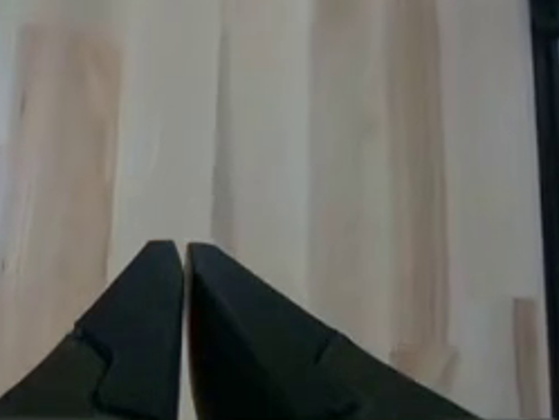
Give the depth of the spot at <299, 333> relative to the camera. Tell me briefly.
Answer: Maybe 7.8 centimeters.
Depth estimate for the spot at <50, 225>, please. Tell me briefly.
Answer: The spot at <50, 225> sits about 26.1 centimeters away.
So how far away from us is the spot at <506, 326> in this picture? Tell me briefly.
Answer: It's about 38.4 centimeters away.
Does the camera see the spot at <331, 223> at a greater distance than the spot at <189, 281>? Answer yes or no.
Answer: Yes.
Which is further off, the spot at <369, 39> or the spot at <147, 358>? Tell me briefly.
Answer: Farther: the spot at <369, 39>
